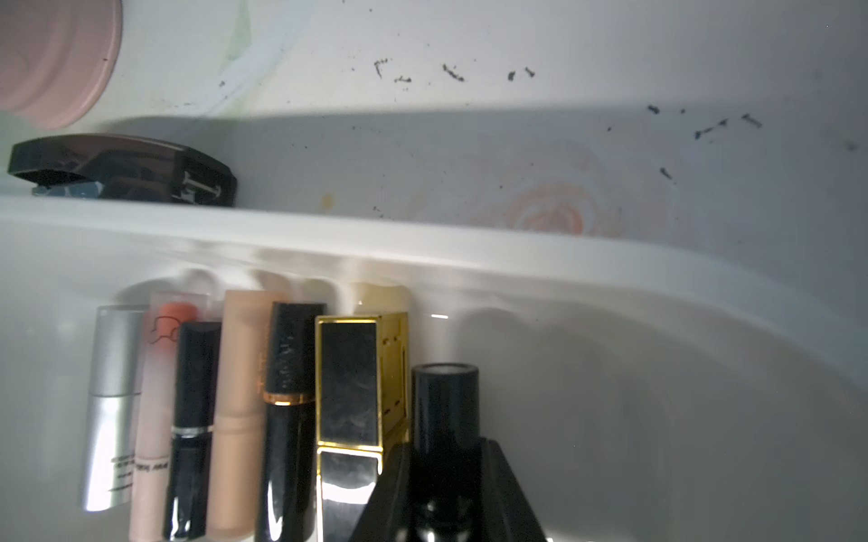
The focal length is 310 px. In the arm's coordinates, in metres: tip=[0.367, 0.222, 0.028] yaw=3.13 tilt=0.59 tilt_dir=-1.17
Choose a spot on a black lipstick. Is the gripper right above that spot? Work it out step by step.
Black lipstick: at (445, 399)
Spot straight below the gripper: (439, 453)
Offset right in the image: about 0.006 m
Offset up in the image: about 0.021 m
Image right, in the arm's axes = (cos(yaw), sin(yaw)) = (cos(3.13), sin(3.13)) = (-1.000, 0.012)
Image up, in the arm's axes = (-sin(yaw), cos(yaw)) = (-0.012, -1.000)
Move = offset right * image right + offset up * image up = 0.006 * (-1.000, 0.012) + 0.021 * (-0.012, -1.000) = (-0.006, -0.021) m
New position = tip + move = (0.367, 0.222) + (-0.006, -0.021) = (0.361, 0.201) m
Distance to move = sqrt((-0.006)^2 + (-0.021)^2) = 0.022 m
Lined up (within 0.02 m)? 0.022 >= 0.02, so no
